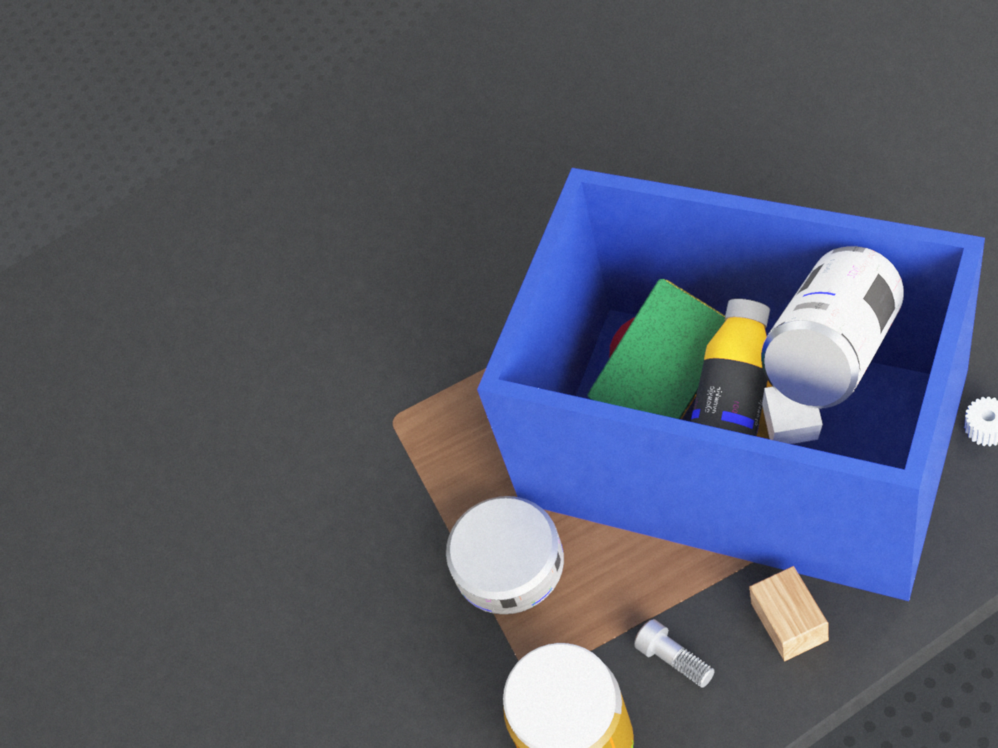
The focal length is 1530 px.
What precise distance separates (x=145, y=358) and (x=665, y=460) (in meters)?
0.524

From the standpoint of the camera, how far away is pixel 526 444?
1.095 meters

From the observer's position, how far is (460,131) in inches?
55.58

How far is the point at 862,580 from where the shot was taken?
1.087 m

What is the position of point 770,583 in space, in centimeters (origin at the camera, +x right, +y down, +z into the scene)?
(19.2, 14.9, 108.2)

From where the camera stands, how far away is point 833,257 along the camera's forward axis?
1.064m

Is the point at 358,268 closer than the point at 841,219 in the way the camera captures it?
No

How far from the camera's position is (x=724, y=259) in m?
1.149

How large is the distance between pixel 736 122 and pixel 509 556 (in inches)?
18.55

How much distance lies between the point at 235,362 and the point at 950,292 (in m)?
0.597

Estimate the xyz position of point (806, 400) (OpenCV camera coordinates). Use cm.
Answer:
(20.4, 1.7, 101.1)

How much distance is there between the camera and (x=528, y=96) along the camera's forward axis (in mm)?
1419

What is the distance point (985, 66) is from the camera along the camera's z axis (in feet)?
4.389

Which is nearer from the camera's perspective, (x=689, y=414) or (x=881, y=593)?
(x=881, y=593)

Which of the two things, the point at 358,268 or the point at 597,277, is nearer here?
the point at 597,277

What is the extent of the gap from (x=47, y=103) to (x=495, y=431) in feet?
6.200

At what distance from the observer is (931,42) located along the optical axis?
1364 mm
